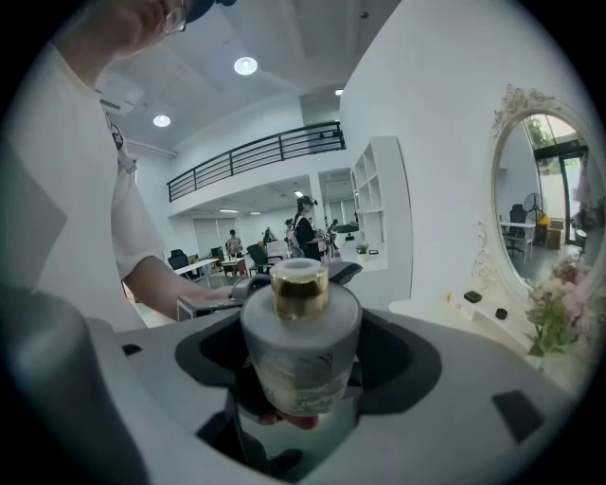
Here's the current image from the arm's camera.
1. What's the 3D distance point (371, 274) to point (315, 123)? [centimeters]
412 cm.
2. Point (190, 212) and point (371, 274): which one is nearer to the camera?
Point (371, 274).
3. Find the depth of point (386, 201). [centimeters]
105 cm.
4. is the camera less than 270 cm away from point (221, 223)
No.
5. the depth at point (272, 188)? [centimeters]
406 cm.
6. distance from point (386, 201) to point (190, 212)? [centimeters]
698 cm.
